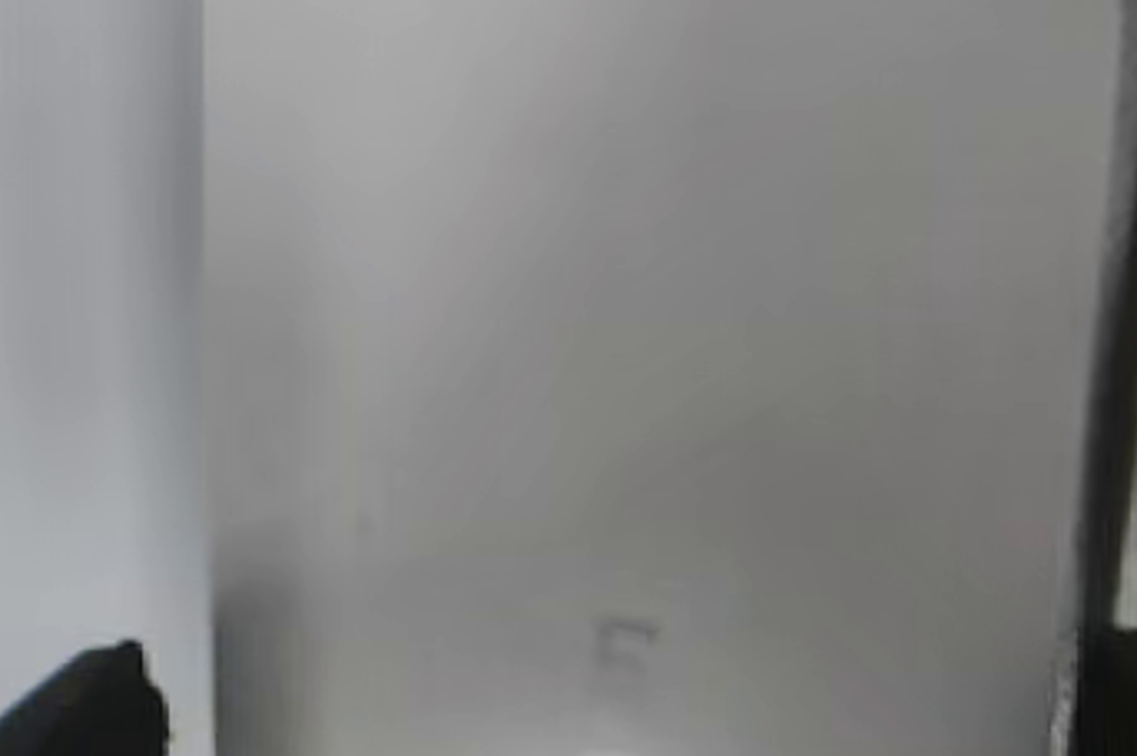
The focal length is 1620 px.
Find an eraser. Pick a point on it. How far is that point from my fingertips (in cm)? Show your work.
Where the fingertips would meet: pixel (611, 748), depth ≈ 12.1 cm
Eraser: pixel (654, 532), depth ≈ 12.1 cm
Ahead = object depth − fingertip depth = 12.1 − 12.1 = 0.0 cm
Right of the fingertips ≈ 0.3 cm
Down from the fingertips ≈ -1.6 cm
Straight-line distance = √(ahead² + right² + down²) = √(0.0² + 0.3² + (-1.6)²) = 1.6 cm
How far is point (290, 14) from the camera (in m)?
0.12
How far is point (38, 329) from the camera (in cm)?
15.4
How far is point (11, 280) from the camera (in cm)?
15.3
